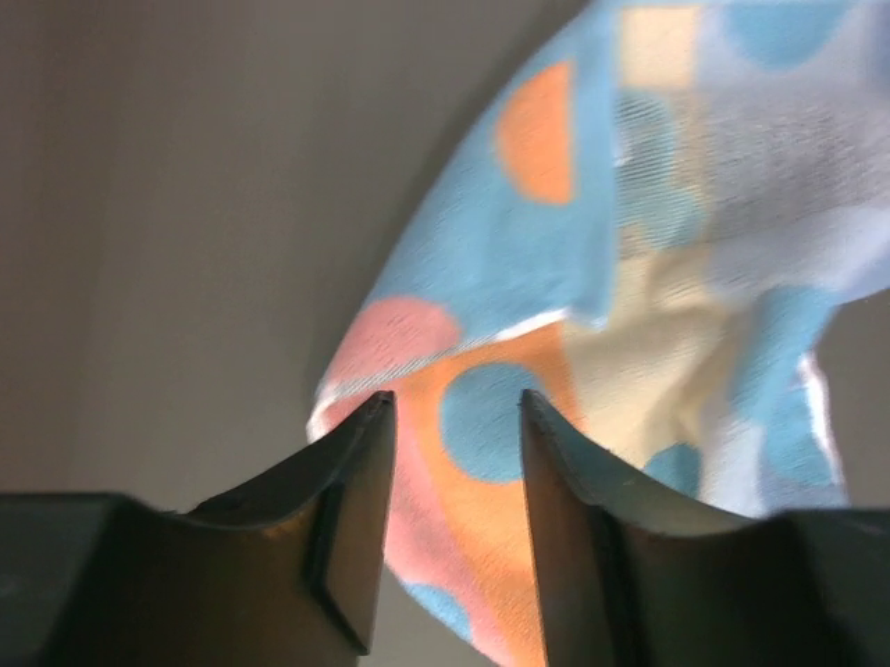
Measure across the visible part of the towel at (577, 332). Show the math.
True size ≈ 16.9 cm
Edges: (348, 332), (819, 332)
Size in the image = 819 − 348 = 471 px
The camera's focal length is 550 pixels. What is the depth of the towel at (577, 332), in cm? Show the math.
Depth = focal length × true size / size in the image = 550 × 16.9 / 471 = 19.7 cm
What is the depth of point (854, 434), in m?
0.23
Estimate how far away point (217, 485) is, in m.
0.20
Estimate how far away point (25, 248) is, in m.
0.18
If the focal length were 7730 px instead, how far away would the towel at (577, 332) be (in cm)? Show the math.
Depth = focal length × true size / size in the image = 7730 × 16.9 / 471 = 277.4 cm
